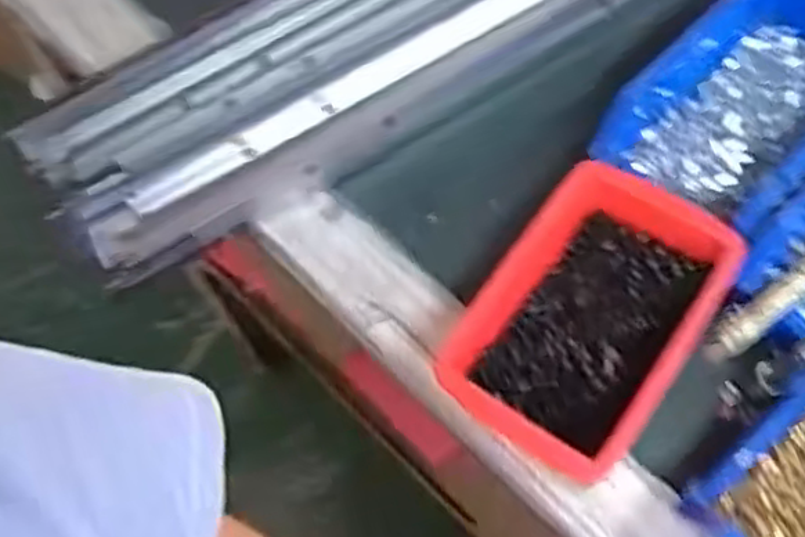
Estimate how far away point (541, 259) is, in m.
0.435
